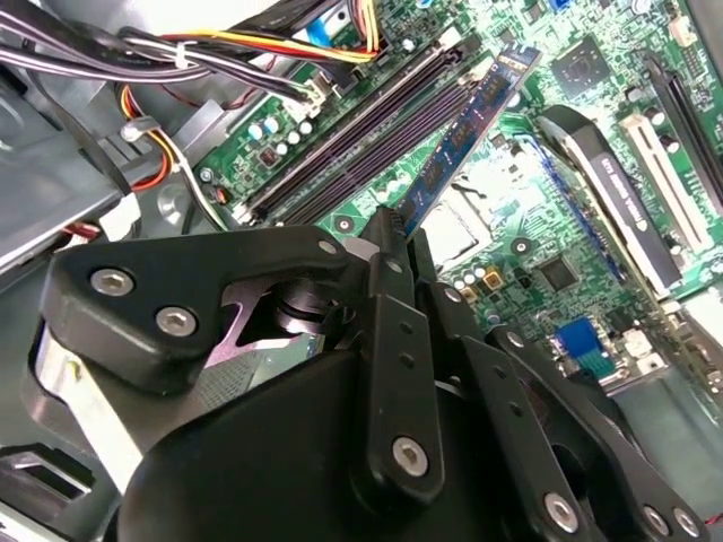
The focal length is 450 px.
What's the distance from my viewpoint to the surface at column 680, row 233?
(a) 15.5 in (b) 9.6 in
b
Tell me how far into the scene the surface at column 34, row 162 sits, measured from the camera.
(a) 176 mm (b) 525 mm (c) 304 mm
a
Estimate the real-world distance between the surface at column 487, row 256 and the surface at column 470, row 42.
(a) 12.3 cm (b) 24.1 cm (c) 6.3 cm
a
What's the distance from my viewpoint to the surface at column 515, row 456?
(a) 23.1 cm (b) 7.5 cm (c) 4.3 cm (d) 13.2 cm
b
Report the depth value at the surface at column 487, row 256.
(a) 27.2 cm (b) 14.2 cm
a
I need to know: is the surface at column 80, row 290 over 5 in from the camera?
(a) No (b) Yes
a
